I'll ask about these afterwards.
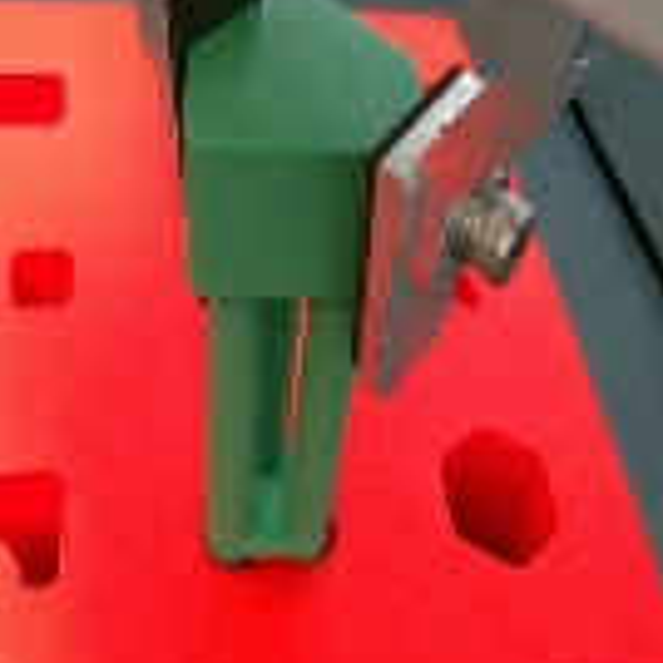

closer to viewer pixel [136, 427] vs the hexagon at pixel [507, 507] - pixel [136, 427]
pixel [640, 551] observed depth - 21.9 cm
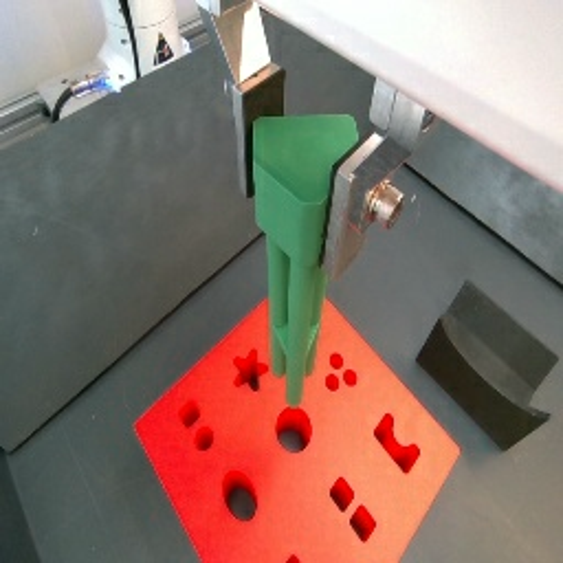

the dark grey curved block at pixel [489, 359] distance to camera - 43.1 cm
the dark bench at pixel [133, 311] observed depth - 42.0 cm
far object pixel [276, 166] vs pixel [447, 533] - pixel [447, 533]
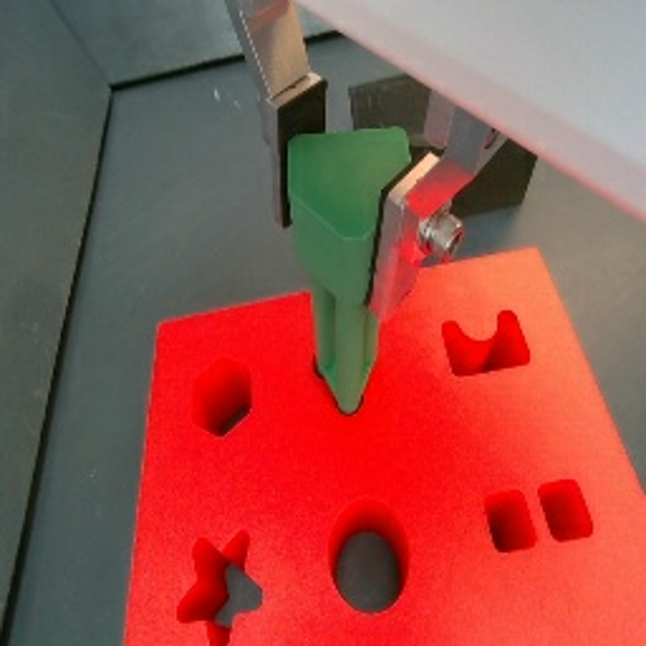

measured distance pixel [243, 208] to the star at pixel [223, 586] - 22.4 cm
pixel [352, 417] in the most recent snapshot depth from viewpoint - 19.8 cm
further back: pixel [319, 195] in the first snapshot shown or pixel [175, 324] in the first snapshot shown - pixel [175, 324] in the first snapshot shown
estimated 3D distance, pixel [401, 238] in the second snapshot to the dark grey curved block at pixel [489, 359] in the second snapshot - 17.4 cm
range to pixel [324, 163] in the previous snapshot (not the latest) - 12.8 cm
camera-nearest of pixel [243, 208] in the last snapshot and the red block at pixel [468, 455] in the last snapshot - the red block at pixel [468, 455] in the last snapshot
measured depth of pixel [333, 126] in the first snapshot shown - 12.7 cm
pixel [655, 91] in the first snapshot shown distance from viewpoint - 38.6 cm
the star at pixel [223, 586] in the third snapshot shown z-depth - 20.6 cm
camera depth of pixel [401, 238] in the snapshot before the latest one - 52.6 cm
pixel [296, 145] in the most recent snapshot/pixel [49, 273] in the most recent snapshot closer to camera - pixel [296, 145] in the most recent snapshot
